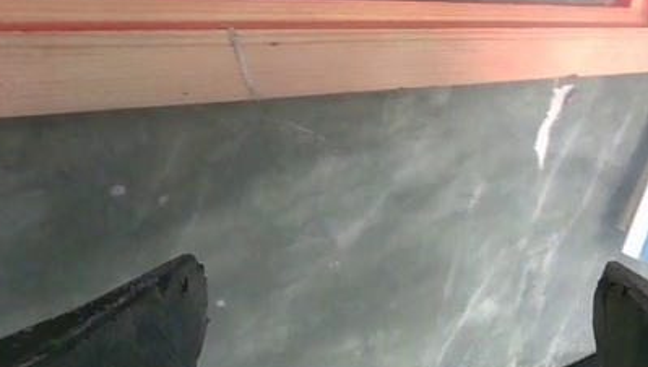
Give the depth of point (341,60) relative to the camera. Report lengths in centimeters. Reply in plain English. From where the picture was taken, point (341,60) is about 18.7 centimeters away.
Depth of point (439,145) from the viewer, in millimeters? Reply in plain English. From where the picture was taken, point (439,145) is about 218 millimeters away.
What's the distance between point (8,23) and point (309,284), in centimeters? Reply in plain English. In the real scene, point (8,23) and point (309,284) are separated by 10.5 centimeters, point to point.
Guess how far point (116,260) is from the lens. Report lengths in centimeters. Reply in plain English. The distance between the lens and point (116,260) is 17.4 centimeters.
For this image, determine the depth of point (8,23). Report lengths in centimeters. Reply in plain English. Point (8,23) is at a depth of 14.3 centimeters.
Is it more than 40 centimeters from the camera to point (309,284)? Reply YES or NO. NO
